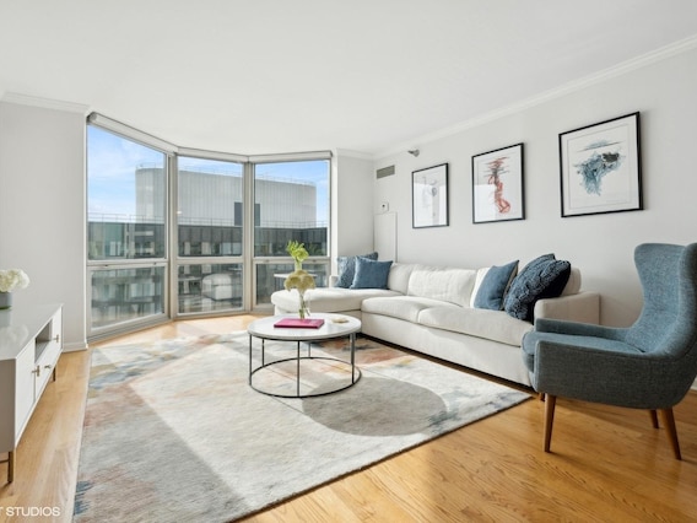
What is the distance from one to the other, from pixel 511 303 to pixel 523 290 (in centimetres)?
14

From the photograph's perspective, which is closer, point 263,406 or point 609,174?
point 263,406

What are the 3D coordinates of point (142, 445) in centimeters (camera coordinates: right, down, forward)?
(-106, 94, 201)

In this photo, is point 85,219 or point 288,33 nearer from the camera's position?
point 288,33

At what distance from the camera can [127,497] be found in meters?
1.59

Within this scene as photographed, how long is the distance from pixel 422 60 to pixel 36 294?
4.07m

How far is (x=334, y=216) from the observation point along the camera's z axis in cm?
594

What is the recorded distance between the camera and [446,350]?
3.34 metres

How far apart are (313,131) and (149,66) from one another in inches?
84.5

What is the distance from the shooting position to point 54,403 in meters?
2.60

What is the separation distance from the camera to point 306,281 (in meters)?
3.01

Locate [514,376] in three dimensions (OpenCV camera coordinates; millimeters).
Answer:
(1200, 827, 2799)

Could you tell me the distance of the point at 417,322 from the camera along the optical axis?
3.62 meters

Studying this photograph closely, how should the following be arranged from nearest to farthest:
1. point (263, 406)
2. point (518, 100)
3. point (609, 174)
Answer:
1. point (263, 406)
2. point (609, 174)
3. point (518, 100)

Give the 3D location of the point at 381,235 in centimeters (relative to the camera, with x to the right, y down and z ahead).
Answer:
(50, -40, 595)

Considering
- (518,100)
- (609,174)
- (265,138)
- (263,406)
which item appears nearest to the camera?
(263,406)

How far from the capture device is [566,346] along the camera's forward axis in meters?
1.92

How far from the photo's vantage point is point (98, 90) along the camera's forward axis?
357 centimetres

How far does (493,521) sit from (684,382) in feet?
3.76

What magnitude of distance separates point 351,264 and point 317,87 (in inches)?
91.6

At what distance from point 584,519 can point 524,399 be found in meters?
1.20

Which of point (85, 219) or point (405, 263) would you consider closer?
point (85, 219)

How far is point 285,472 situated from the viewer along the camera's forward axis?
1.75 meters
